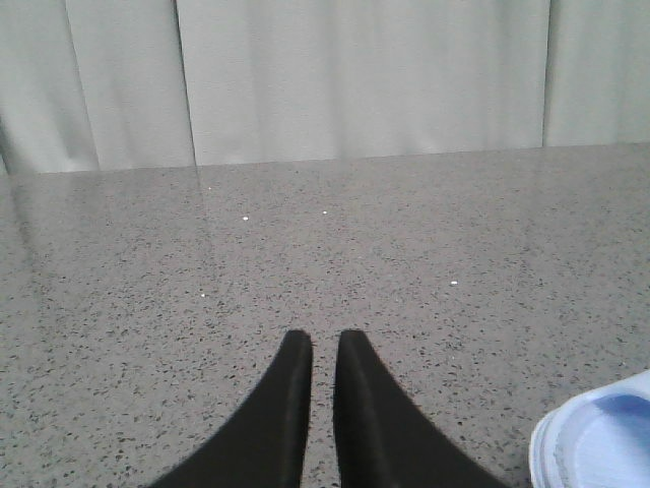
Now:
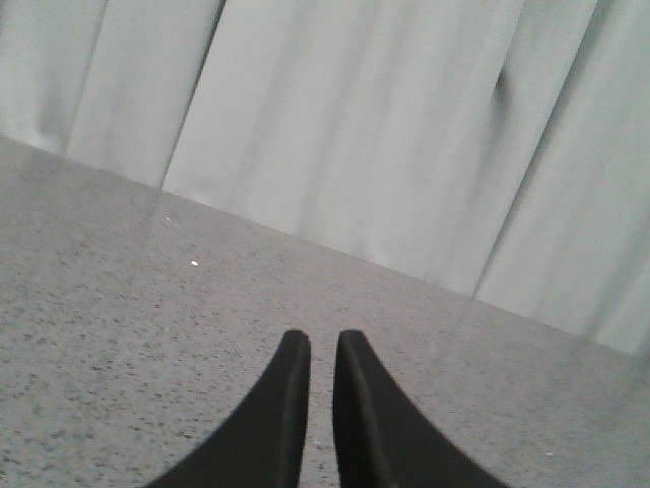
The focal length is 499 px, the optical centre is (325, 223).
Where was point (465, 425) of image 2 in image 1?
[567, 268]
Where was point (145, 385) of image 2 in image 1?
[229, 337]
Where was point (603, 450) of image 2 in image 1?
out of view
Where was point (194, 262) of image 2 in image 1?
[245, 217]
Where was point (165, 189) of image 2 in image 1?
[199, 164]
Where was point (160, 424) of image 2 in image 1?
[254, 366]
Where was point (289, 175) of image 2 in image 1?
[307, 100]
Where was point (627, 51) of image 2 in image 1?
out of view
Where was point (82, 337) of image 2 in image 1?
[160, 316]
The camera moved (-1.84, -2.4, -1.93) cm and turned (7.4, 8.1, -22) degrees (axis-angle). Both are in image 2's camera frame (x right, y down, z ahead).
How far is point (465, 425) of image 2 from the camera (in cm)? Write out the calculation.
Match in image 1: (567, 268)
Lens distortion: small
Corrected for the turn = (567, 268) rotated by (-7.4, -8.1, 22) degrees = (447, 402)
Parallax in y = 402 - 425 = -23 px
Pixels from centre = 402 - 223 = 179 px
Depth = (focal length · move down - pixels from centre · move ahead) / parallax = (499 · (-2.4) - 179 · (-1.93)) / (-23) = (-1197.6 - (-345.47)) / (-23) = -852.13 / (-23) = 37.0 cm
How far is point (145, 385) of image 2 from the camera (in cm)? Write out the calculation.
Match in image 1: (229, 337)
Lens distortion: small
Corrected for the turn = (229, 337) rotated by (-7.4, -8.1, 22) degrees = (98, 350)
Parallax in x = 98 - 145 = -47 px
Pixels from centre = 98 - 325 = -227 px
Depth = (focal length · move right - pixels from centre · move ahead) / parallax = (499 · (-1.84) - (-227) · (-1.93)) / (-47) = (-918.16 - 438.11) / (-47) = -1356.27 / (-47) = 28.9 cm
